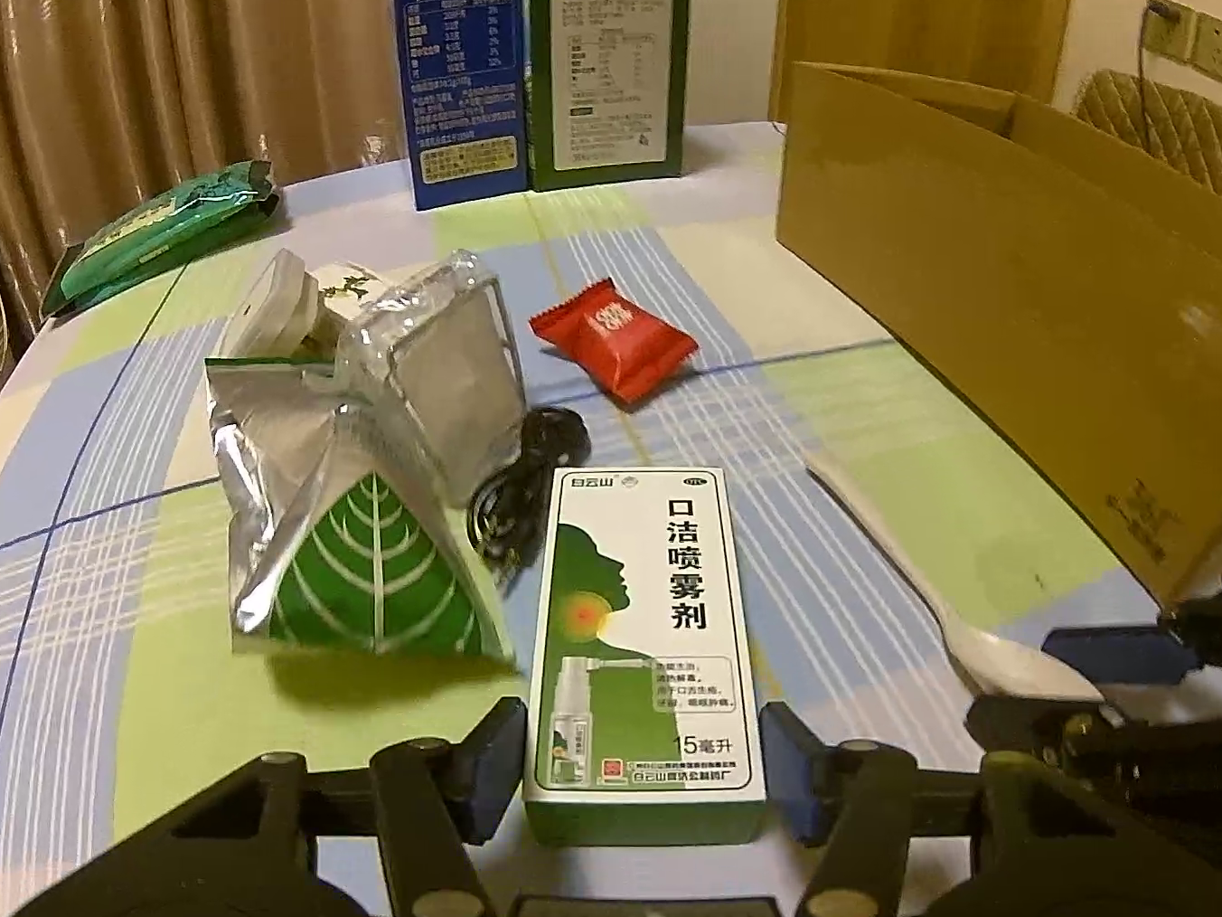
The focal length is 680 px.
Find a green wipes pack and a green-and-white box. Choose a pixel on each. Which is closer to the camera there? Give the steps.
Green wipes pack: at (207, 212), depth: about 38.4 cm
Green-and-white box: at (643, 747), depth: about 14.5 cm
Comparison: 14.5 < 38.4
Answer: green-and-white box
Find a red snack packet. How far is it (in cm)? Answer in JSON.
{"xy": [614, 338], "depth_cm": 28.1}
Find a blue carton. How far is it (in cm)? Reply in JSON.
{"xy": [458, 24], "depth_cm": 34.2}
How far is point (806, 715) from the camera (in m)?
0.187
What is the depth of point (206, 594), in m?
0.209
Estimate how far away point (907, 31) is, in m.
0.574
